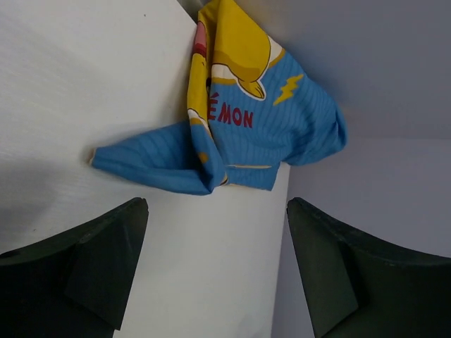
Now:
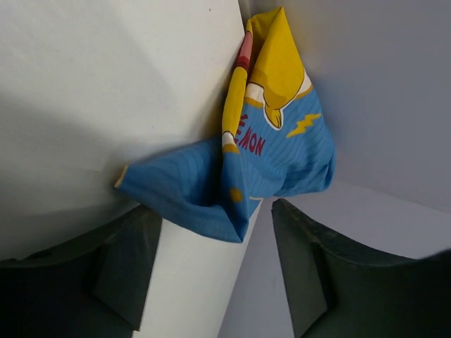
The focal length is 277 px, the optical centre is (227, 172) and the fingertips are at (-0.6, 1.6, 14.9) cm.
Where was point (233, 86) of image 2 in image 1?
[192, 72]
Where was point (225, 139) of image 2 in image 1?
[189, 115]
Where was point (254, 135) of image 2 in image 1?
[236, 110]
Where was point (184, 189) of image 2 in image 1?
[156, 161]
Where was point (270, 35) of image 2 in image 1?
[219, 18]
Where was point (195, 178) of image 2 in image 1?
[168, 153]
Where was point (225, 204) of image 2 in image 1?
[202, 168]
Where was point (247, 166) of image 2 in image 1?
[232, 137]
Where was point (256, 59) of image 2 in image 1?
[214, 42]
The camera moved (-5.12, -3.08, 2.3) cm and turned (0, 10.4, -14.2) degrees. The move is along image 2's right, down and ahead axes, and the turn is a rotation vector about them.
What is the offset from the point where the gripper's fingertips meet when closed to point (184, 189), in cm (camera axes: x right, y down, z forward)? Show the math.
In image 1: (156, 161)
Lens distortion: small
With the camera's turn undone = (156, 161) rotated by (0, -10.4, 14.2) degrees = (105, 136)
Parallax in x = 105 - 184 = -79 px
Pixels from centre = 105 - 227 = -122 px
Depth = (focal length * move right - pixels from centre * move ahead) / parallax = (277 * (-5.12) - (-122) * 2.3) / (-79) = (-1418.24 - (-280.6)) / (-79) = -1137.64 / (-79) = 14.4 cm
Right of the camera = (x - centre x) * depth / focal length = (184 - 227) * 14.4 / 277 = -2.2 cm
Down from the camera = (y - centre y) * depth / focal length = (189 - 172) * 14.4 / 277 = 0.9 cm
Offset = (right, down, depth) - fingertips = (-2.2, 0.9, 14.4) - (-0.6, 1.6, 14.9) = (-1.6, -0.7, -0.5) cm
Between the fingers? yes
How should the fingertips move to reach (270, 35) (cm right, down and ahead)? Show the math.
In image 1: (219, 18)
Lens distortion: small
With the camera's turn undone = (219, 18) rotated by (0, -10.4, 14.2) degrees = (207, 13)
Parallax in x = 207 - 270 = -63 px
Pixels from centre = 207 - 227 = -20 px
Depth = (focal length * move right - pixels from centre * move ahead) / parallax = (277 * (-5.12) - (-20) * 2.3) / (-63) = (-1418.24 - (-46)) / (-63) = -1372.24 / (-63) = 21.8 cm
Right of the camera ~ 3.4 cm
Down from the camera ~ -11.0 cm
Offset = (right, down, depth) - fingertips = (3.4, -11.0, 21.8) - (-0.6, 1.6, 14.9) = (4.0, -12.6, 6.9) cm
Between the fingers? no
